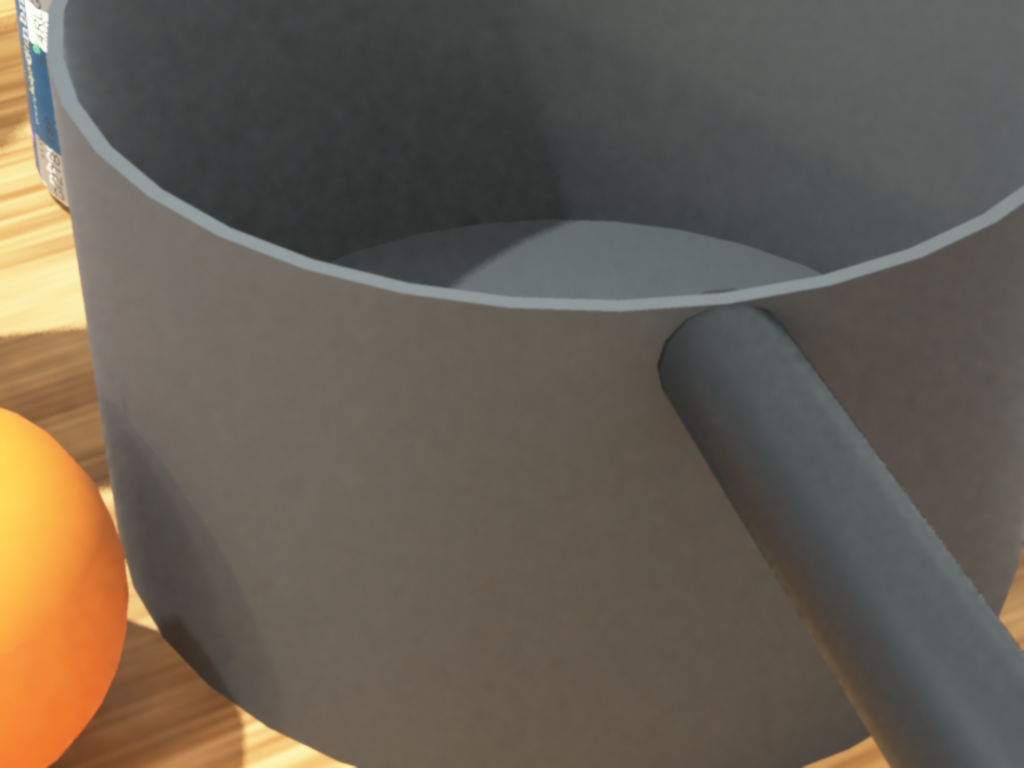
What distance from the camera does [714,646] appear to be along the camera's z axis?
449mm

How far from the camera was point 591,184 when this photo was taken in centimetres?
61.4

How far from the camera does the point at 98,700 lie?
1.503ft

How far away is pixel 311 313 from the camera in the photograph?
0.413m

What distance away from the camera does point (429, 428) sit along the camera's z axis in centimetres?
41.9

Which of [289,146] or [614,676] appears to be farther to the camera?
[289,146]

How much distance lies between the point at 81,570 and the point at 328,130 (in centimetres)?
17.2

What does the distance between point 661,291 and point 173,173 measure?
0.121 metres

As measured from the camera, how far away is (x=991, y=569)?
1.615 ft

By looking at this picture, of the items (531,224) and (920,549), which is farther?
(531,224)

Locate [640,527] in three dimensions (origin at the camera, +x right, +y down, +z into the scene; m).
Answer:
(0.022, 0.024, 0.429)

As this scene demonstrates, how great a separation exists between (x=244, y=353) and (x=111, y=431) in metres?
0.073

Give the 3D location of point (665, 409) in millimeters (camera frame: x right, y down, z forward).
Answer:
(25, 4, 413)

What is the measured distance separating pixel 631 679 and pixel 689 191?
188 mm

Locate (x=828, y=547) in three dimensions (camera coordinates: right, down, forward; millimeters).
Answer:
(42, 22, 339)

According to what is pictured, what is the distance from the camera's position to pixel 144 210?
0.429 m

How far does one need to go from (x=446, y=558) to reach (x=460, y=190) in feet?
0.627

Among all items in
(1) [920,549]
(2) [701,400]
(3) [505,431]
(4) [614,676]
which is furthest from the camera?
(4) [614,676]

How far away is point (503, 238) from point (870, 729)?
308mm

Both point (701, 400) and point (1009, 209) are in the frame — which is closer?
point (701, 400)

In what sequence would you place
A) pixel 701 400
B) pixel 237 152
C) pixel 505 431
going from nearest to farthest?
pixel 701 400, pixel 505 431, pixel 237 152

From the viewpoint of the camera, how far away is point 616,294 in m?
0.596

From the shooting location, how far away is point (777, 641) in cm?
45.4
